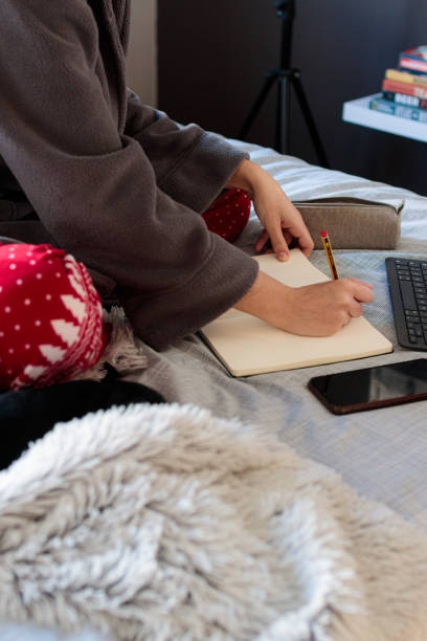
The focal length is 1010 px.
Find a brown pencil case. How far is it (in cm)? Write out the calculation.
Position in the image: (352, 222)
Endpoints: (301, 215), (399, 228)
Span in the image = √((399 − 301)² + (228 − 215)²) = 99 px
Physical span ≈ 14.9 cm
Distance = focal length × physical span / span in the image = 1010 × 14.9 / 99 = 152.0 cm
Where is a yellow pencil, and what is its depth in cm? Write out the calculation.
Position in the image: (330, 255)
Endpoints: (323, 231), (336, 279)
Span in the image = √((336 − 323)² + (279 − 231)²) = 50 px
Physical span ≈ 6.8 cm
Distance = focal length × physical span / span in the image = 1010 × 6.8 / 50 = 137.4 cm
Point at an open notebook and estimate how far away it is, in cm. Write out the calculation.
Position in the image: (282, 346)
Endpoints: (202, 333), (378, 331)
Span in the image = √((378 − 202)² + (333 − 331)²) = 176 px
Physical span ≈ 22.2 cm
Distance = focal length × physical span / span in the image = 1010 × 22.2 / 176 = 127.4 cm
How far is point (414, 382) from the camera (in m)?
1.202
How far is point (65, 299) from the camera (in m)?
1.078
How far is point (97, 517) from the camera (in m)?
0.954
